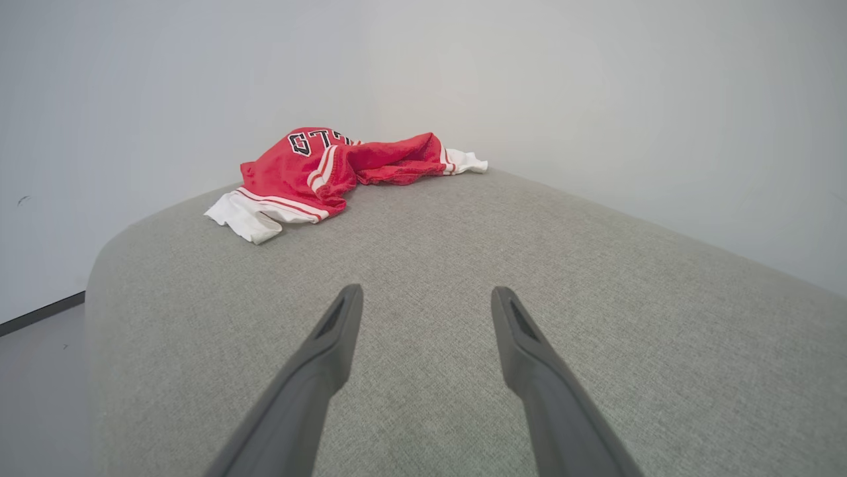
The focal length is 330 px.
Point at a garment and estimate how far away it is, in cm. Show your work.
Location: (280, 197)
Edge pixels: (209, 208), (434, 136)
Apparent size = sqrt((434 - 209)**2 + (208 - 136)**2) = 236 px
Actual size ~ 30.7 cm
Distance = focal length * actual size / apparent size = 330 * 30.7 / 236 = 42.9 cm
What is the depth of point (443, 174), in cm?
44.4
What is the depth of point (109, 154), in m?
0.759
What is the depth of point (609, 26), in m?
0.453
